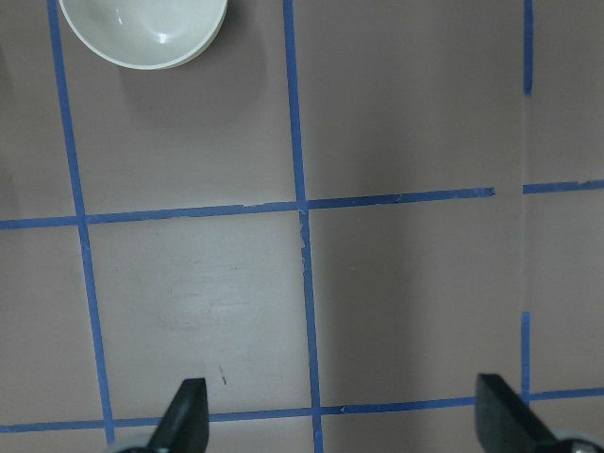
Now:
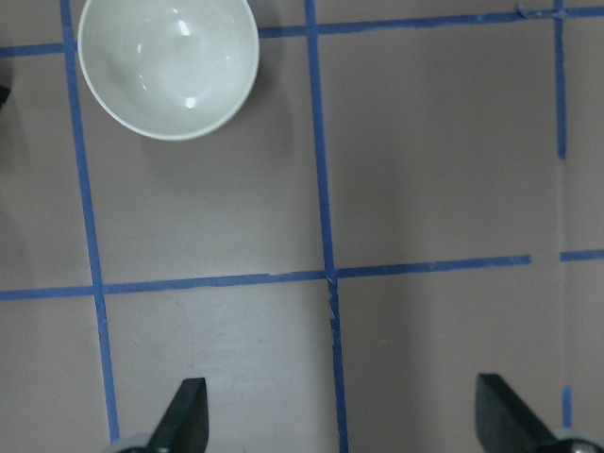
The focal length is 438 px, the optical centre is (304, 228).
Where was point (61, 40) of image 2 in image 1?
out of view
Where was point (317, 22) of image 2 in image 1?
out of view
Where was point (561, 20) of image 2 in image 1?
out of view
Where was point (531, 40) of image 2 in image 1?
out of view
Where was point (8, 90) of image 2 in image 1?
out of view
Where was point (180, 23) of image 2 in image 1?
out of view
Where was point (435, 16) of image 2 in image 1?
out of view
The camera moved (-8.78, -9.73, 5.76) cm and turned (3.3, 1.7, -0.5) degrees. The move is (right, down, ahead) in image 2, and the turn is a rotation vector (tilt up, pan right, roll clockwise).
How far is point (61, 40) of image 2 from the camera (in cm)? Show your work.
Match in image 1: out of view, so can't triangulate
Depth ≈ 39.4 cm
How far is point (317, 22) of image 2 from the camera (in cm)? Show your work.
Match in image 1: out of view, so can't triangulate
Depth ≈ 39.7 cm
